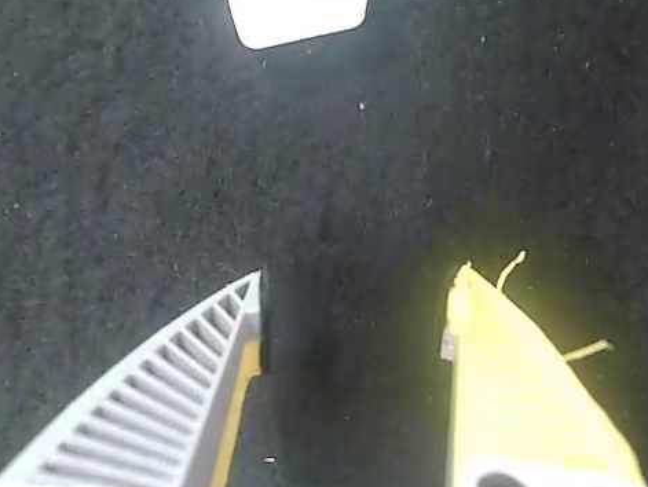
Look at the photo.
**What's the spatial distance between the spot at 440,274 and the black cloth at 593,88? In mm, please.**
Around 59 millimeters.

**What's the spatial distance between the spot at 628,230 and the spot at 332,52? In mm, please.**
Around 83 millimeters.

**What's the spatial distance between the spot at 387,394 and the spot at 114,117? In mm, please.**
Around 90 millimeters.

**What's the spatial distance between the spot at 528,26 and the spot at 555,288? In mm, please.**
Around 64 millimeters.

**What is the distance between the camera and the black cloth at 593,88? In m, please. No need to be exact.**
Depth: 0.15 meters.

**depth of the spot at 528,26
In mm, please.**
The camera is 150 millimeters from the spot at 528,26.

